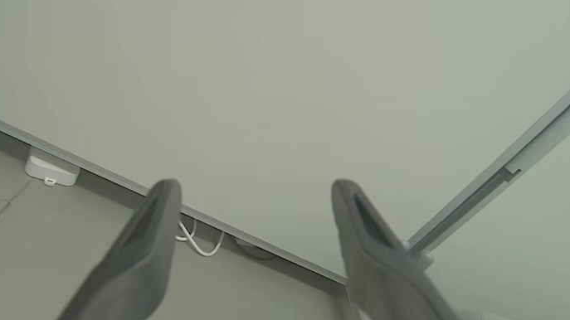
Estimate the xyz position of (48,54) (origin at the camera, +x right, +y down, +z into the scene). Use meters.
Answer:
(-0.376, -0.169, 0.629)

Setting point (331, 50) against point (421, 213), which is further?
point (421, 213)

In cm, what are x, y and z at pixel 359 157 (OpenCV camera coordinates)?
(14.2, -0.5, 77.2)

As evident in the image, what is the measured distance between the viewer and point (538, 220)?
0.886 meters

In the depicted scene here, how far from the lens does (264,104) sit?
0.702 metres

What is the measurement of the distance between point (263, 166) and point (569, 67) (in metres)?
0.564

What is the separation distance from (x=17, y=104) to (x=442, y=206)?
0.829 meters

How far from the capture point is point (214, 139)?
2.395 ft

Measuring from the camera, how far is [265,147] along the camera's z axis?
747 mm

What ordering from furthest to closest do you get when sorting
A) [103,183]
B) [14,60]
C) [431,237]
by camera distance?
[431,237] → [103,183] → [14,60]

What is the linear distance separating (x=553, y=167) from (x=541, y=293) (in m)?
0.394

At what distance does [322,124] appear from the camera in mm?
731

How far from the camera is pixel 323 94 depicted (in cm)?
70.0

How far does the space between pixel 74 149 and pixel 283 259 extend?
21.28 inches

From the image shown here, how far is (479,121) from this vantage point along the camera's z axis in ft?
2.468

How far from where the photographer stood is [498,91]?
722mm

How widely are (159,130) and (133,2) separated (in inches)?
8.56

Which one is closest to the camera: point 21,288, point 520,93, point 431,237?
point 21,288

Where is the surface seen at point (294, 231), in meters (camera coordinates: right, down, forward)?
(0.021, 0.153, 0.863)

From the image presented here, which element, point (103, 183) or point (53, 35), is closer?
point (53, 35)

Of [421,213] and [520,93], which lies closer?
[520,93]

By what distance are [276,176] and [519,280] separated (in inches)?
26.54

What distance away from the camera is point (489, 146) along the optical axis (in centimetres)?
78.2
